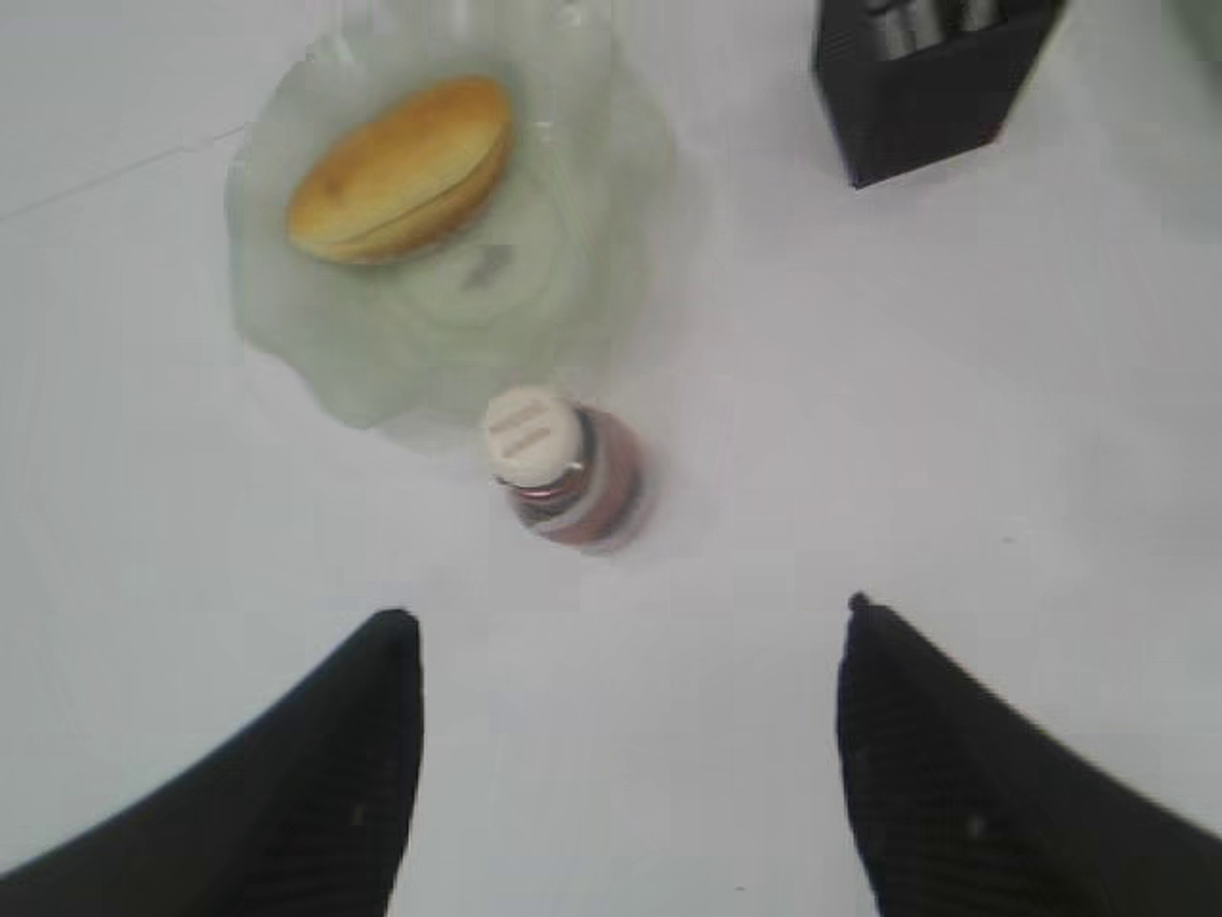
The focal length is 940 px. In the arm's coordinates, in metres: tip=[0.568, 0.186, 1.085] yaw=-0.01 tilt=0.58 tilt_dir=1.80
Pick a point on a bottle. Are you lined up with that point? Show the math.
Bottle: pixel (566, 459)
Where the gripper would land: (724, 632)
Offset right in the image ≈ -0.044 m
Offset up in the image ≈ 0.057 m
Image right, in the arm's axes = (cos(yaw), sin(yaw)) = (cos(-0.01), sin(-0.01)) = (1.000, -0.010)
Image up, in the arm's axes = (-sin(yaw), cos(yaw)) = (0.010, 1.000)
Move = offset right * image right + offset up * image up = -0.044 * (1.000, -0.010) + 0.057 * (0.010, 1.000) = (-0.043, 0.057) m
Target = tip + move = (0.568, 0.186) + (-0.043, 0.057) = (0.525, 0.243) m
Length of the move = sqrt((-0.043)^2 + 0.057^2) = 0.071 m
Lined up (within 0.02 m)? 0.071 >= 0.02, so no
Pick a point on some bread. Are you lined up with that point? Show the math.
Bread: pixel (417, 170)
Where the gripper would land: (724, 632)
Offset right in the image ≈ -0.137 m
Offset up in the image ≈ 0.209 m
Image right, in the arm's axes = (cos(yaw), sin(yaw)) = (cos(-0.01), sin(-0.01)) = (1.000, -0.010)
Image up, in the arm's axes = (-sin(yaw), cos(yaw)) = (0.010, 1.000)
Move = offset right * image right + offset up * image up = -0.137 * (1.000, -0.010) + 0.209 * (0.010, 1.000) = (-0.135, 0.210) m
Target = tip + move = (0.568, 0.186) + (-0.135, 0.210) = (0.433, 0.396) m
Length of the move = sqrt((-0.135)^2 + 0.210^2) = 0.250 m
Lined up (within 0.02 m)? 0.250 >= 0.02, so no
